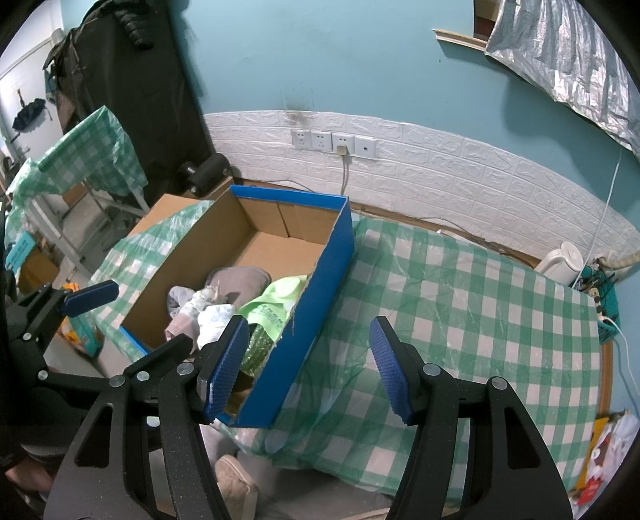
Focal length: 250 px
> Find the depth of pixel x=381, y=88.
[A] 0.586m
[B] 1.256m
[A]
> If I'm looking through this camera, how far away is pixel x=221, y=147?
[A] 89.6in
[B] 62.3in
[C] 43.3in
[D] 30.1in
[C]
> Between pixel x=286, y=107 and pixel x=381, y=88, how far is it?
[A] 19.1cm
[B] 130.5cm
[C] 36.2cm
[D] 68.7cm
[C]
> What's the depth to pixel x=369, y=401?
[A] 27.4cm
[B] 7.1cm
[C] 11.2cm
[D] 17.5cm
[A]
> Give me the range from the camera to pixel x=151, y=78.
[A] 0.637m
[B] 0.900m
[A]
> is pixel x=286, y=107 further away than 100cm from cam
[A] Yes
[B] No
[B]
